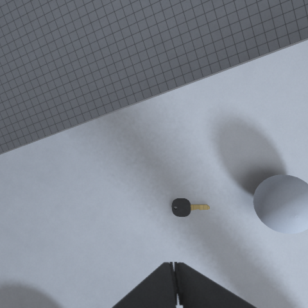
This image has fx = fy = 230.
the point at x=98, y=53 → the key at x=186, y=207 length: 0.950 metres
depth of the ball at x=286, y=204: 0.198 metres
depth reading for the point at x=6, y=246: 0.334 metres
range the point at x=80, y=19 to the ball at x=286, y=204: 1.118 metres
